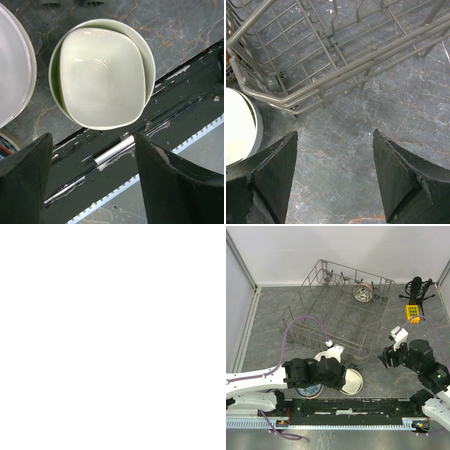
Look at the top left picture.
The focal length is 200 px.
Query: Would you need to slide right to line up with the squarish cream bowl at 102,77? Reply YES or NO.
Result: YES
Query: If the hand keeps moving straight where it points, how far until the fingertips are level with the pale green round bowl at 54,79?
Result: 7.1 centimetres forward.
Query: Left or right: where is the black rail at 184,93 relative to the jaws?
Result: The black rail at 184,93? right.
Query: How far is the pale green round bowl at 54,79 displaced sideways from the gripper fingers?
Result: My estimate is 3.8 centimetres to the left.
